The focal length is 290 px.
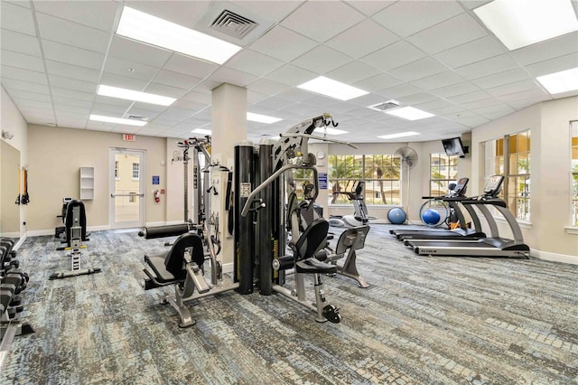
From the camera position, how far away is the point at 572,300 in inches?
126

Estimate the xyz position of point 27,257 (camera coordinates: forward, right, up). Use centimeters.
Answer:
(498, -447, -110)

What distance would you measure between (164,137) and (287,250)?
5.72 m

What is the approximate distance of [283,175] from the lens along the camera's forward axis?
3.39 meters

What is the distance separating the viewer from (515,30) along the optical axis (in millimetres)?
2832

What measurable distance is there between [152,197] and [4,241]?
4831mm

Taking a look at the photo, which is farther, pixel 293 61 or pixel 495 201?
pixel 495 201

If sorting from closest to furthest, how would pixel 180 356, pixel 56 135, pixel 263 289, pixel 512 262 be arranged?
pixel 180 356 → pixel 263 289 → pixel 512 262 → pixel 56 135

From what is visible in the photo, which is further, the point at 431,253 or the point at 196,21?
the point at 431,253

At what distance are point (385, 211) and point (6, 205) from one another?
9.37 m

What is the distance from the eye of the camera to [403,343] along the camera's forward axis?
231 cm

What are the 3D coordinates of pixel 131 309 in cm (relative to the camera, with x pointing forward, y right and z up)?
(294, -159, -118)

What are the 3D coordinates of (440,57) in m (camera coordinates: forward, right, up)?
(3.39, 1.76, 1.57)

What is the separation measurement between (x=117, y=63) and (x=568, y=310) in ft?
18.6

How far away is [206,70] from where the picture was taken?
3.77m

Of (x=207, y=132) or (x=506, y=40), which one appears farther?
(x=207, y=132)

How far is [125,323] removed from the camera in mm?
2654

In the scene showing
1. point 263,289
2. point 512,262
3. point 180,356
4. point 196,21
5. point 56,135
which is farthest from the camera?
point 56,135

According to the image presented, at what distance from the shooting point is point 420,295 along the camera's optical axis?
3.36m

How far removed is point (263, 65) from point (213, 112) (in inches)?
49.9

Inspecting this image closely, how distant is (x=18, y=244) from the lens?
18.2 ft

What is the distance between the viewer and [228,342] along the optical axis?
7.65ft

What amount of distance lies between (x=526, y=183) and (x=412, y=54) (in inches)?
173
